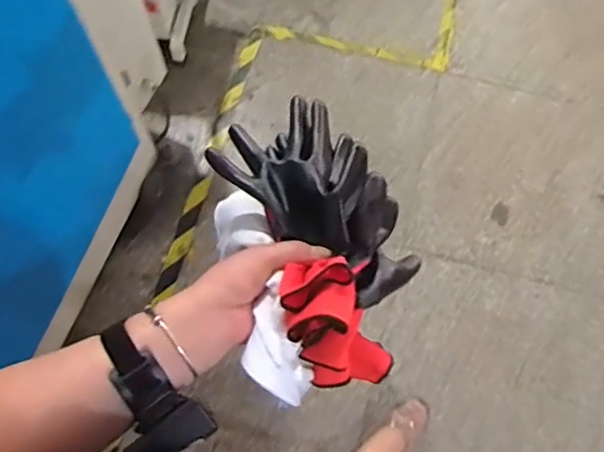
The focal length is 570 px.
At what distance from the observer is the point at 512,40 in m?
1.834

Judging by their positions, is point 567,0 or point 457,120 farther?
point 567,0

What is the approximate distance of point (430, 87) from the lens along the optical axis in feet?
5.814

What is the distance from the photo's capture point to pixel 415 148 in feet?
5.433

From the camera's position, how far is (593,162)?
1690 mm

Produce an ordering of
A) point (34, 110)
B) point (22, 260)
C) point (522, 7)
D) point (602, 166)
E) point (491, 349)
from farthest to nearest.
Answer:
point (522, 7), point (602, 166), point (491, 349), point (22, 260), point (34, 110)

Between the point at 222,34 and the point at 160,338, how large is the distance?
1530mm

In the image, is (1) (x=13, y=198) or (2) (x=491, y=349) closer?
(1) (x=13, y=198)

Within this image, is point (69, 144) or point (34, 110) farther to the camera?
point (69, 144)

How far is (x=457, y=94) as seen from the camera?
1.762 metres

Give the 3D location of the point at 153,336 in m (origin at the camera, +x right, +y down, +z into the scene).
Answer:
(-0.117, 0.087, 0.453)

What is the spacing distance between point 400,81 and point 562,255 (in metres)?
0.699

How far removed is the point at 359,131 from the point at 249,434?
88.7cm

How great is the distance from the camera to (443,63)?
1800 mm

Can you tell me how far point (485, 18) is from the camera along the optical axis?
1.890 metres

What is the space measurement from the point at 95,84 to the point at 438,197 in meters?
0.982

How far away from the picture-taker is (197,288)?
473 millimetres

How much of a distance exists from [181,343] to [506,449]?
1.187 meters

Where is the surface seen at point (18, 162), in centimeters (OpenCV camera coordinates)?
(-46.3, -10.3, 93.8)

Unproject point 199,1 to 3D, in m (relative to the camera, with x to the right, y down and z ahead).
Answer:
(-0.328, -0.721, 1.842)

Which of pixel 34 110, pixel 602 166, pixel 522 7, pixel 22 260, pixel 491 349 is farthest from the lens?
pixel 522 7

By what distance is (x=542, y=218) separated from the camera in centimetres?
163.0

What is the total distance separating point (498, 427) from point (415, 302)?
0.365m
